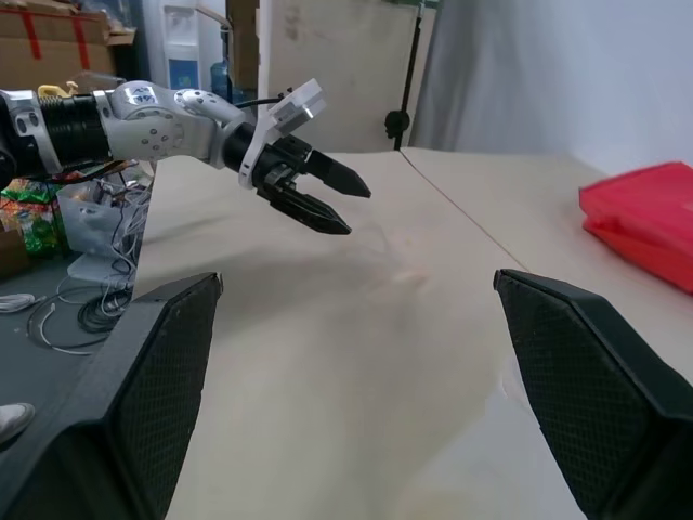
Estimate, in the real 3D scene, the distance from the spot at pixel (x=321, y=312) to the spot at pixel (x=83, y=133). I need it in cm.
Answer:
approximately 24.5 cm
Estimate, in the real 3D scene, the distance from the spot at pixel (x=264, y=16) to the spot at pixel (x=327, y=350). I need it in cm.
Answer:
approximately 92.1 cm
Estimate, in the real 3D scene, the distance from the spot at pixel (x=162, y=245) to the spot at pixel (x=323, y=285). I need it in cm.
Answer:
approximately 16.7 cm
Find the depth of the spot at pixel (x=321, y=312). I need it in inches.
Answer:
approximately 15.1 in
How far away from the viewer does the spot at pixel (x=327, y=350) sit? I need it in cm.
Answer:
approximately 34.4 cm
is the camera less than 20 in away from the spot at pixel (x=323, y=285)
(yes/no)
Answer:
yes
